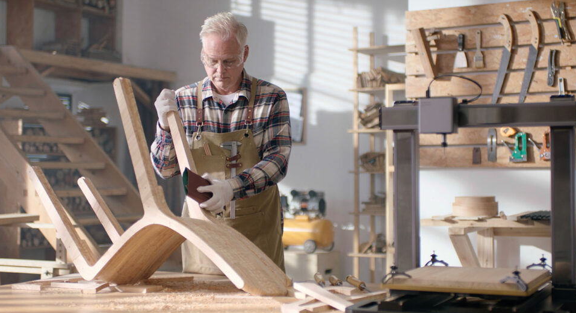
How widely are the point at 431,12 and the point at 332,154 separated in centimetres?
314

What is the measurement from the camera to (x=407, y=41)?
405cm

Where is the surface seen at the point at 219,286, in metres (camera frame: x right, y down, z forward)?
(-0.19, 0.37, 1.82)

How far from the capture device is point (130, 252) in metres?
1.70

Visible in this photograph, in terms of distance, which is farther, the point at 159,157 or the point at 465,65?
the point at 465,65

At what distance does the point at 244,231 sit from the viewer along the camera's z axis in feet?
7.62

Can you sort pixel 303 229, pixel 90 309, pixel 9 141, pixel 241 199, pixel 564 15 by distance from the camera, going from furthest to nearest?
pixel 303 229
pixel 9 141
pixel 564 15
pixel 241 199
pixel 90 309

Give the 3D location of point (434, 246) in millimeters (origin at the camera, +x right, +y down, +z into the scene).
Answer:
(923, 568, 4050)

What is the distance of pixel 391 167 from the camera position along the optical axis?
5231 millimetres

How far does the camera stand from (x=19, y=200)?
4.88 metres

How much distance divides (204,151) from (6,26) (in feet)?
19.3

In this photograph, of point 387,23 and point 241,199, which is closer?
point 241,199

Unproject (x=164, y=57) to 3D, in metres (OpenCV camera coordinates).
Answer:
(-1.57, -1.25, 8.10)

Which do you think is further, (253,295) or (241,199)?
(241,199)

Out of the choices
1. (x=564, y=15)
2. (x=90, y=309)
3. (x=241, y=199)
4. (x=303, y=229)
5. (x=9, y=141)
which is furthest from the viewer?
(x=303, y=229)

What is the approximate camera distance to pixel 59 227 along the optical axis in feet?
5.98

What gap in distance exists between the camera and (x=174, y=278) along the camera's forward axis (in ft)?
6.34

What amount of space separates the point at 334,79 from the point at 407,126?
5.69 m

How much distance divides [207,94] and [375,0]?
4.80m

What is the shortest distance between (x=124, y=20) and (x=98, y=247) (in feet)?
14.8

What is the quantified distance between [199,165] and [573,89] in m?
2.40

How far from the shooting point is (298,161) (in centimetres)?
718

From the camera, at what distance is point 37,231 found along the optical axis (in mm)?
7161
